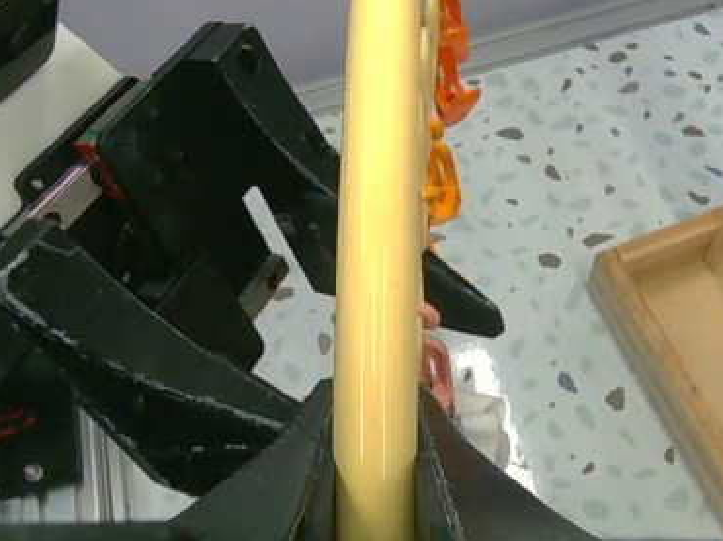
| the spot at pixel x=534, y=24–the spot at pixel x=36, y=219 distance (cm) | 71.5 |
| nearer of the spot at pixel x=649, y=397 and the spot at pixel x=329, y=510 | spot at pixel x=329, y=510 |
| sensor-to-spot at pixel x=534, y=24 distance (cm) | 80.8 |
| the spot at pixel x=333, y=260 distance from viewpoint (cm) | 25.0 |
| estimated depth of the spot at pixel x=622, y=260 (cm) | 57.7 |
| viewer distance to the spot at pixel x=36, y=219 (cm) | 18.8 |
